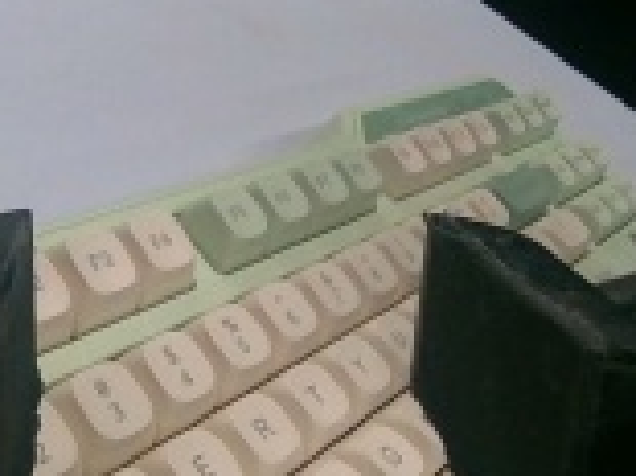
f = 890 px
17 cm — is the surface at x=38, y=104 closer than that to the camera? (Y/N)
N
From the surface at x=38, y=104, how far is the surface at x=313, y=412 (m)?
0.149 m
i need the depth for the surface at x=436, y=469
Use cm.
20.1 cm
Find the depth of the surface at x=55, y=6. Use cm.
33.4 cm
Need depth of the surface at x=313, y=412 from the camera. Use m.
0.187 m
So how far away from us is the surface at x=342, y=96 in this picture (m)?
0.396 m
